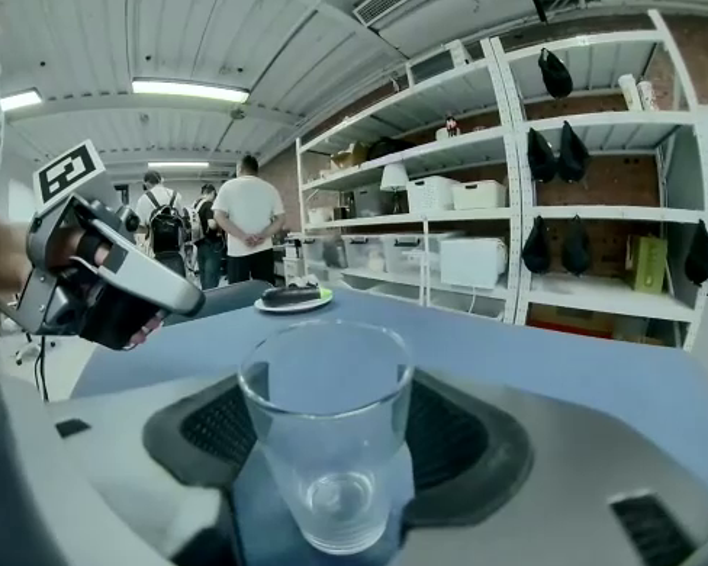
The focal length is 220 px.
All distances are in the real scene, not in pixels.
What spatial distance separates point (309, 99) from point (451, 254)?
9.154 feet

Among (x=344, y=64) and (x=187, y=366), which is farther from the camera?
(x=344, y=64)

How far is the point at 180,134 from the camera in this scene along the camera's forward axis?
238.4cm

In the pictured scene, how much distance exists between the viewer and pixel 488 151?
111.8cm

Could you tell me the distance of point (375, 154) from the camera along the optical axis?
140.2cm

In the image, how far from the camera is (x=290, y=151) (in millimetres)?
3091

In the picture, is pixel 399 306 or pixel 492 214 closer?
pixel 399 306

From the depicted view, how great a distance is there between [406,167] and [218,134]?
10.817 ft

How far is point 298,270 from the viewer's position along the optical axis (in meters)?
2.67

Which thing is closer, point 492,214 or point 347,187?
point 492,214

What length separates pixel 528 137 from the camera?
0.74m

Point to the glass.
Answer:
(325,434)

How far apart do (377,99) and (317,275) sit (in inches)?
77.44

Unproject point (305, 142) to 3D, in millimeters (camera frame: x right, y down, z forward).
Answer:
(-704, -2065, 2793)

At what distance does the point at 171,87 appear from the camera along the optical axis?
110.1cm

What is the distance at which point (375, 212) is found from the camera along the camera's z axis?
1544 mm

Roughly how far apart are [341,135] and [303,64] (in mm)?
1073

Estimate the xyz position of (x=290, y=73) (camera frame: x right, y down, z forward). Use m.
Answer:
(-0.667, -2.295, 1.713)
